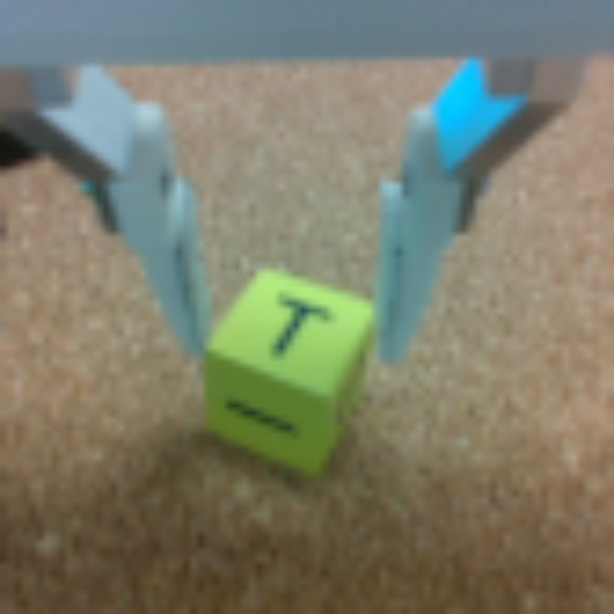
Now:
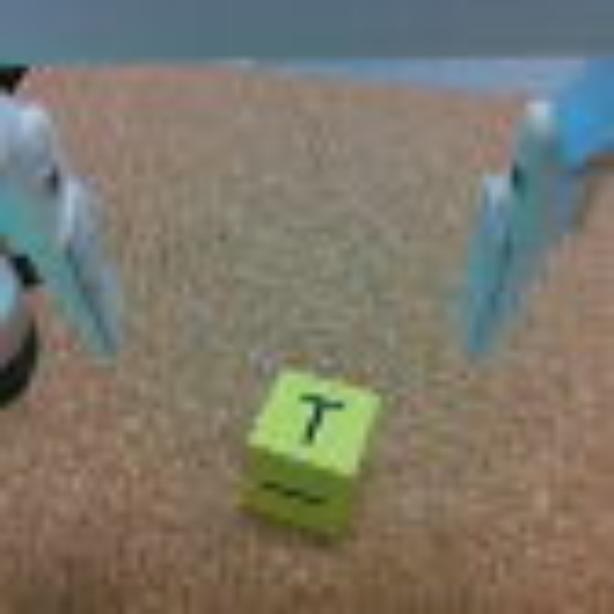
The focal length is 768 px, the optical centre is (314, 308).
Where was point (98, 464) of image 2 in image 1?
[46, 366]
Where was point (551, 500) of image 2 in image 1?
[584, 457]
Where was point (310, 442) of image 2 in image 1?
[282, 353]
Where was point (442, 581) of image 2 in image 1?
[436, 539]
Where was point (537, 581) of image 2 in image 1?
[556, 551]
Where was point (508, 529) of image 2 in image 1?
[527, 487]
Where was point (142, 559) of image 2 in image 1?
[76, 479]
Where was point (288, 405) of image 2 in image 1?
[264, 309]
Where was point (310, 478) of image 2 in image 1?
[280, 399]
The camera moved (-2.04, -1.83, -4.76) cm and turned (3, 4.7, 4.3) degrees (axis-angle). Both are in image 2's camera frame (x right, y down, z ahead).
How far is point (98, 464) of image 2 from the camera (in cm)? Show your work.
Same point in image 1: (46, 366)
Lens distortion: small
With the camera's turn undone = (46, 366) rotated by (-3, -4.7, -4.3) degrees = (-22, 432)
Parallax in x = -22 - 98 = -120 px
Pixels from centre = -22 - 314 = -336 px
Depth = (focal length * move right - pixels from centre * move ahead) / parallax = (768 * (-2.04) - (-336) * (-4.76)) / (-120) = (-1566.72 - 1599.36) / (-120) = -3166.08 / (-120) = 26.4 cm
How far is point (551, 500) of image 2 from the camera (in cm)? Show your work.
Same point in image 1: (584, 457)
Lens distortion: small
With the camera's turn undone = (584, 457) rotated by (-3, -4.7, -4.3) degrees = (529, 477)
Parallax in y = 477 - 500 = -23 px
Pixels from centre = 477 - 308 = 169 px
Depth = (focal length * move down - pixels from centre * move ahead) / parallax = (768 * (-1.83) - 169 * (-4.76)) / (-23) = (-1405.44 - (-804.44)) / (-23) = -601 / (-23) = 26.1 cm
